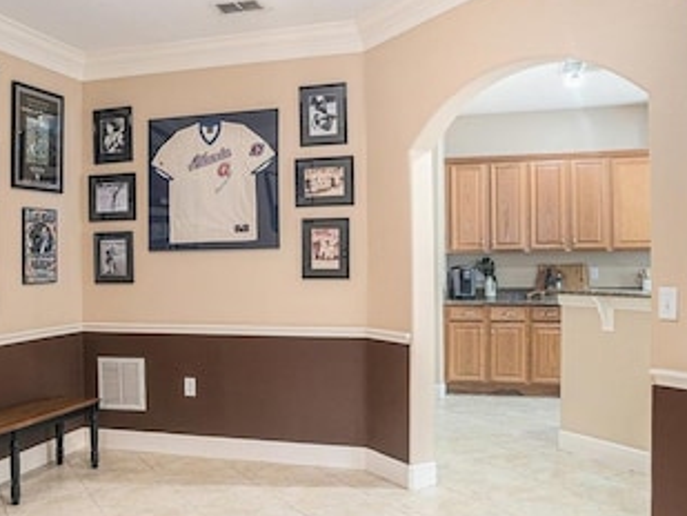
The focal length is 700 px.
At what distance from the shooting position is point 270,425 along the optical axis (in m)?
4.42

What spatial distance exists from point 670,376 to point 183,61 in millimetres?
3427

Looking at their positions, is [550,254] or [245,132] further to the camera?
[550,254]

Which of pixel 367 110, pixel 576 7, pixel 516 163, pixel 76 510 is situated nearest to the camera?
pixel 576 7

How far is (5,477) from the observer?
398 centimetres

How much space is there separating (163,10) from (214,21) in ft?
1.05

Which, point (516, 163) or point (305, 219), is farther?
point (516, 163)

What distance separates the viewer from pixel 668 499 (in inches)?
103

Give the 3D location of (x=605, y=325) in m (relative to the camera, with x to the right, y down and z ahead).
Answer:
(1.68, 0.44, 4.58)

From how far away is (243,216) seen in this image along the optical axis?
4456 millimetres

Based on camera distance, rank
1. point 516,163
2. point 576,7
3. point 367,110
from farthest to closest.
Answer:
1. point 516,163
2. point 367,110
3. point 576,7

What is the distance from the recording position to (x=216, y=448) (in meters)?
4.49

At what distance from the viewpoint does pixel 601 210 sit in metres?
6.91

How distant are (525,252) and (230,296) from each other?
3.80 meters

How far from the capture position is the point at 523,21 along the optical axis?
10.4ft

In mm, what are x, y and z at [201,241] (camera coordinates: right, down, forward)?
(-933, -107, 4528)

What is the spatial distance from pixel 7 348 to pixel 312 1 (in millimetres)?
2656

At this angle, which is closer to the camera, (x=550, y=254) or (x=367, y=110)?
(x=367, y=110)

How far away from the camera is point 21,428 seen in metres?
3.63

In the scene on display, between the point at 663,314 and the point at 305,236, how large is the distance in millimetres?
2241

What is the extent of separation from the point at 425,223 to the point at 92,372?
250cm

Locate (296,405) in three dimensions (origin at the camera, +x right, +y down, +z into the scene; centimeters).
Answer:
(-30, 93, 437)

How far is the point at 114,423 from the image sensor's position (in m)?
4.68
